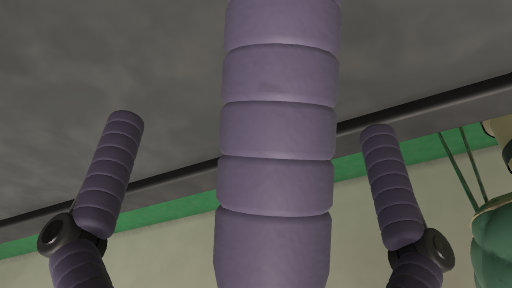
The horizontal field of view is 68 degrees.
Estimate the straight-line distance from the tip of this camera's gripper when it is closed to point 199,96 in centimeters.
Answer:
23.6

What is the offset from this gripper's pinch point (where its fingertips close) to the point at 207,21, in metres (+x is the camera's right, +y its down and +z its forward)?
(-0.038, -0.070, 0.167)

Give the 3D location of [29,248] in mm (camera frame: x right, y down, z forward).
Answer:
(-1667, 769, 2792)

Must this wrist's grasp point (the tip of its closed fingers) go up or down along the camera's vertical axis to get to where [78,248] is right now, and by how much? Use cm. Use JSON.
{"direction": "down", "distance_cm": 5.5}

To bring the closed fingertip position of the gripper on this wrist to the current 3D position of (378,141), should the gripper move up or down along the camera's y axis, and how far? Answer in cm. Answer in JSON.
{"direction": "down", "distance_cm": 2.4}

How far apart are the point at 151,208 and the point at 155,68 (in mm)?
2061

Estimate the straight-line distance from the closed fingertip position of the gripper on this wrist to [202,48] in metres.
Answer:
0.20

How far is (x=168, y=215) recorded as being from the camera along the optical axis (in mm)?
2332

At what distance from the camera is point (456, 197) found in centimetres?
166.3

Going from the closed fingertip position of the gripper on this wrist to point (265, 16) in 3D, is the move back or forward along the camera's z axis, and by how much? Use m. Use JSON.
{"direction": "back", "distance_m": 0.089}

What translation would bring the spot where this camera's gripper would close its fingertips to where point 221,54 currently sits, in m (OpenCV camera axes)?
(-0.030, -0.050, 0.191)

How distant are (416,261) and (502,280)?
1.638 ft

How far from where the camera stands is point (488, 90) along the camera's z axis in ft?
1.06

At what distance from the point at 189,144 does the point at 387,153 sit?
302mm

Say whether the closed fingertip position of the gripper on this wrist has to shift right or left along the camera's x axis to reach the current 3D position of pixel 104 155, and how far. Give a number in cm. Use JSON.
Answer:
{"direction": "left", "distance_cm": 5.2}

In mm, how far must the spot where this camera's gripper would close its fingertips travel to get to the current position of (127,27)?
213

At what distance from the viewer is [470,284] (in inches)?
56.98

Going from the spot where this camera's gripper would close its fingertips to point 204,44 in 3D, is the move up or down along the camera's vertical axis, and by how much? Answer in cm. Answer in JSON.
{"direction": "up", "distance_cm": 5.7}

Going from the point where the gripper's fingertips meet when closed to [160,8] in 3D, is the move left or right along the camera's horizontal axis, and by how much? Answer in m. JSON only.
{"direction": "left", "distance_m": 0.073}

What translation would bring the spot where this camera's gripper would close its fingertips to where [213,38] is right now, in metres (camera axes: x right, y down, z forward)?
(-0.035, -0.060, 0.179)
